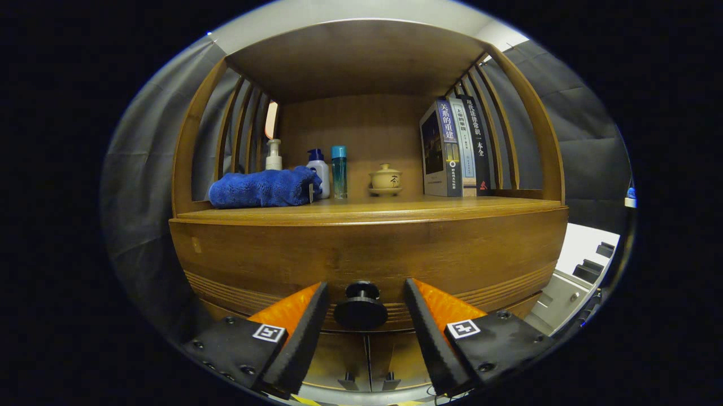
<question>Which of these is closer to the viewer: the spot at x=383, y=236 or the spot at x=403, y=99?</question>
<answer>the spot at x=383, y=236</answer>
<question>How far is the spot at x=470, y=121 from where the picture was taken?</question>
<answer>29.9 centimeters</answer>
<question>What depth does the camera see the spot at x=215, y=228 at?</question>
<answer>14.9 centimeters</answer>
